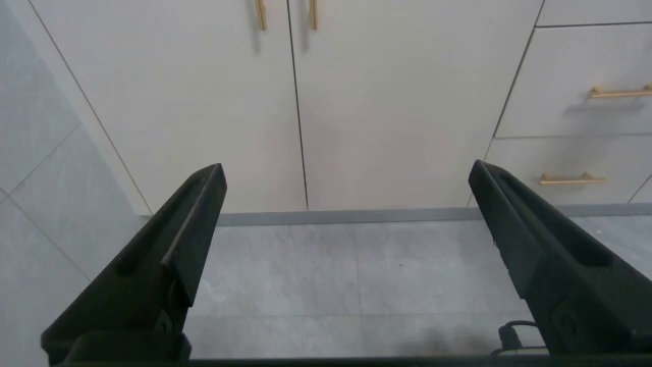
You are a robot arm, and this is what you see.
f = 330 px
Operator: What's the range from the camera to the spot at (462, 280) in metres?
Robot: 0.830 metres
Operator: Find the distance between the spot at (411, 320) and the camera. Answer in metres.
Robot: 0.769 metres
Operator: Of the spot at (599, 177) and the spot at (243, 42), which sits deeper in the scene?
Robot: the spot at (599, 177)
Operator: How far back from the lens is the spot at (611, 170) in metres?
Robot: 0.809 metres
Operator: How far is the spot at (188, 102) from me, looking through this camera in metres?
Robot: 0.635 metres
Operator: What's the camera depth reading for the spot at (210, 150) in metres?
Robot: 0.719 metres
